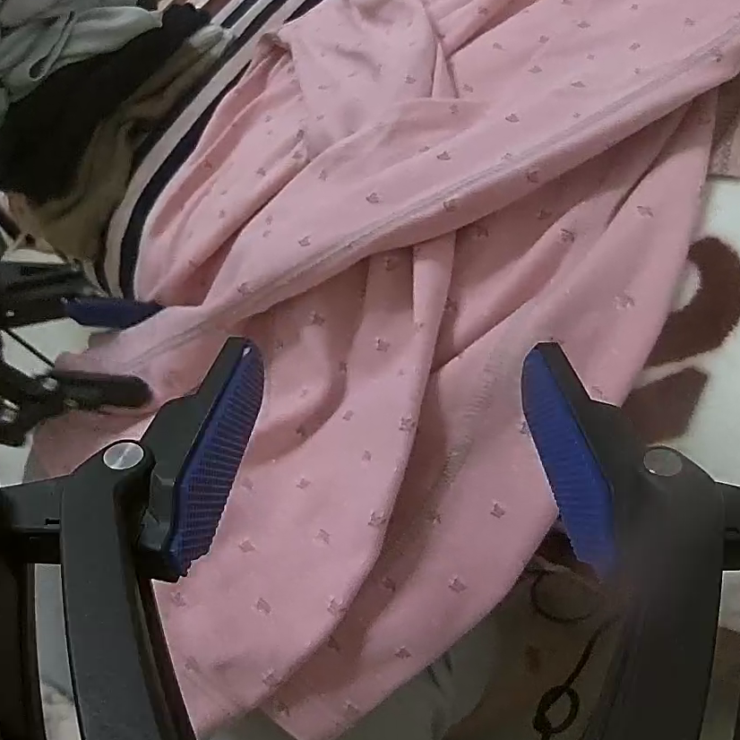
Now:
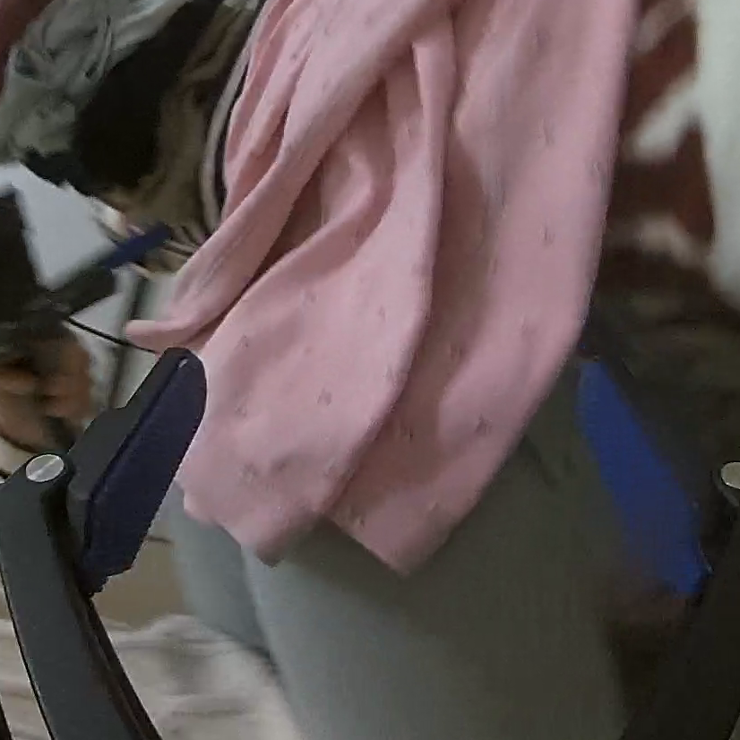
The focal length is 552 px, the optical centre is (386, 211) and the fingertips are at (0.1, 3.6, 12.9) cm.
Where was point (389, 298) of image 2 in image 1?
[338, 526]
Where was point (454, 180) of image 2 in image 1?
[423, 428]
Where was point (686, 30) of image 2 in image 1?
[689, 390]
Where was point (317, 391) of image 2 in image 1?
[256, 595]
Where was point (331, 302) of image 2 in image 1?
[270, 501]
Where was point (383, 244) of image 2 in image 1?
[333, 460]
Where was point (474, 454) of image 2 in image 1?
[390, 670]
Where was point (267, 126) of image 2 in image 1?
[216, 237]
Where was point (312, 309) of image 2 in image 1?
[248, 500]
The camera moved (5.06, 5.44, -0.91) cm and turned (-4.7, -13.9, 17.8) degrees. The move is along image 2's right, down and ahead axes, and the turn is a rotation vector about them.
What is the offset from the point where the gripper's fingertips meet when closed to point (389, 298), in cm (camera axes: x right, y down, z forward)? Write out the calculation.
In image 1: (338, 526)
Lens distortion: significant, but it mostly cancels in the depth
With the camera's turn undone = (338, 526) rotated by (4.7, 13.9, -17.8) degrees = (561, 456)
Parallax in x = 561 - 389 = 172 px
Pixels from centre = 561 - 386 = 175 px
Depth = (focal length * move right - pixels from centre * move ahead) / parallax = (552 * 5.06 - 175 * (-0.91)) / 172 = (2793.12 - (-159.25)) / 172 = 2952.37 / 172 = 17.2 cm
Right of the camera = (x - centre x) * depth / focal length = (389 - 386) * 17.2 / 552 = 0.1 cm
Down from the camera = (y - centre y) * depth / focal length = (298 - 211) * 17.2 / 552 = 2.7 cm
From the fingertips = (right, down, depth) - fingertips = (0.1, 2.7, 17.2) - (0.1, 3.6, 12.9) = (0.0, -0.9, 4.3) cm
If I closed now, would that point be between the fingertips? no
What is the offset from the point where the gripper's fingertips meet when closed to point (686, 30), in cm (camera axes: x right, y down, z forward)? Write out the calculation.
In image 1: (689, 390)
Lens distortion: too large to triangulate
Depth: about 12.1 cm
Right of the camera: about 7.7 cm
Down from the camera: about -4.6 cm
From the fingertips = (right, down, depth) - fingertips = (7.7, -4.6, 12.1) - (0.1, 3.6, 12.9) = (7.6, -8.2, -0.8) cm
If I closed now, would that point be between the fingertips? no
